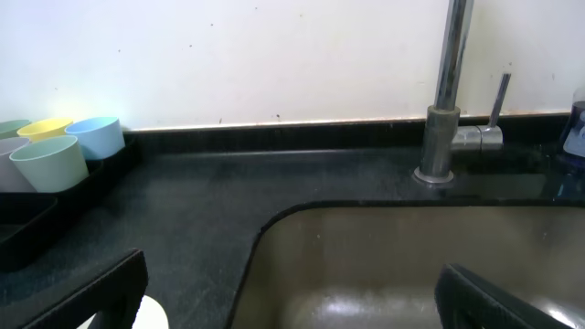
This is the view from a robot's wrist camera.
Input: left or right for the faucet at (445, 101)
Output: Confirmed: right.
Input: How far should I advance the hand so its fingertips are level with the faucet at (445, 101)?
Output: 28.8 cm ahead.
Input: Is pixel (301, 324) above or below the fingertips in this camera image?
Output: Pixel (301, 324) appears below the fingertips in the camera image.
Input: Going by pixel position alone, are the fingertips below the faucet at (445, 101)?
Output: Yes.
